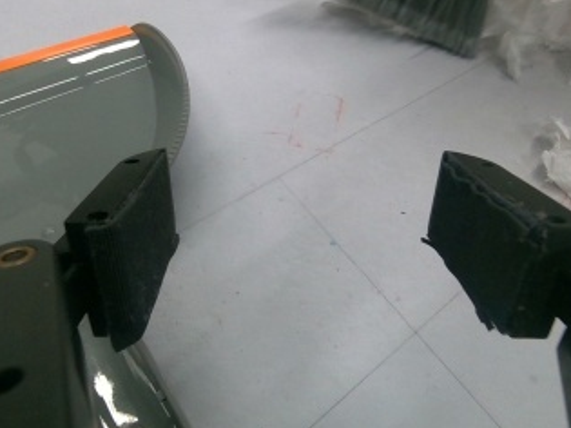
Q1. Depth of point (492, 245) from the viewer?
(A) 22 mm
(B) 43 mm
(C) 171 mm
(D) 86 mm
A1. D

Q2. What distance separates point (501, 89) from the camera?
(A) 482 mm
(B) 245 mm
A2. B

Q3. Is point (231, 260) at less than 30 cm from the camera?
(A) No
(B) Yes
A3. B

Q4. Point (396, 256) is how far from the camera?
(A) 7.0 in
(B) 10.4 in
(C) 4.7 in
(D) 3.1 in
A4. A

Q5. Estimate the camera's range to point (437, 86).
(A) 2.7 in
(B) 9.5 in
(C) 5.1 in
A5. B

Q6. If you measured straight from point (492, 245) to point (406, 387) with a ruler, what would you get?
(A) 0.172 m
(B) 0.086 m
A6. B

